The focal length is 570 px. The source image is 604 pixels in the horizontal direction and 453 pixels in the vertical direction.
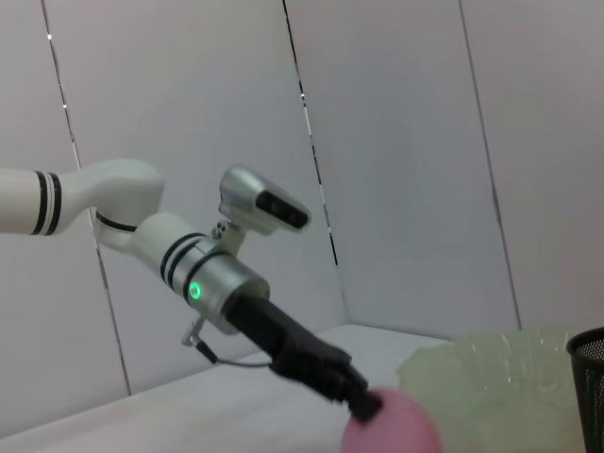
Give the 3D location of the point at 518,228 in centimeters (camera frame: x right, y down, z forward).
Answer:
(25.1, 0.1, 68.8)

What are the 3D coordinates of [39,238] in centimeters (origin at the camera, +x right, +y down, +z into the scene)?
(-39.4, 1.5, 84.5)

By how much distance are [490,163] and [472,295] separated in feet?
0.62

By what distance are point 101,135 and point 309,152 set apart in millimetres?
353

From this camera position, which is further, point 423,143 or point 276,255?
point 276,255

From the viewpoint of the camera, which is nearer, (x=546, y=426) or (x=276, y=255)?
(x=546, y=426)

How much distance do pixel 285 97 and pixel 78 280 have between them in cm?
46.0

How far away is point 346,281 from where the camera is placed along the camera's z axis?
1.04 metres

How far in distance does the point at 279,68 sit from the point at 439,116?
0.36 metres

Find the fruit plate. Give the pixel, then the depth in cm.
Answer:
(491,368), 60.6 cm

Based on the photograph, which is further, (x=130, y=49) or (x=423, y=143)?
(x=130, y=49)

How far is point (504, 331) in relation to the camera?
0.74m

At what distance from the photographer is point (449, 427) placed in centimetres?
52.0

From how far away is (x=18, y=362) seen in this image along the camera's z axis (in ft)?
2.71

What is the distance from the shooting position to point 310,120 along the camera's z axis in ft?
3.36

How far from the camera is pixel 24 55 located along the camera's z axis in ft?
2.76

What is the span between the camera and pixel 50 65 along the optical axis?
0.86 metres

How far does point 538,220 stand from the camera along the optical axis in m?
0.66
